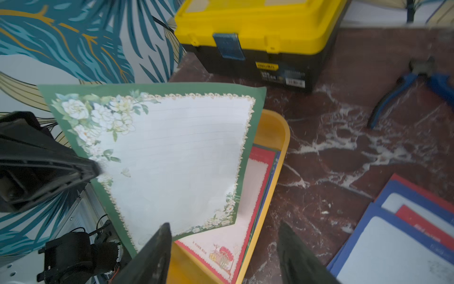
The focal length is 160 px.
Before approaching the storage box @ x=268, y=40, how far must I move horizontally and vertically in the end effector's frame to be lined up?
7.6 cm right / 10.8 cm up
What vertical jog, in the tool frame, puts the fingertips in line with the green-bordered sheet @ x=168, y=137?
2.2 cm up
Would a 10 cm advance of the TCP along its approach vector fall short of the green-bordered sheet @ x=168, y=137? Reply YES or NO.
NO
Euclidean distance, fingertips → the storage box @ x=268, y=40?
28.8 cm
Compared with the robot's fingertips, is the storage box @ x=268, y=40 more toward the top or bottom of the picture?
top
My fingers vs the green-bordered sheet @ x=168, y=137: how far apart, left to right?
5.4 cm left
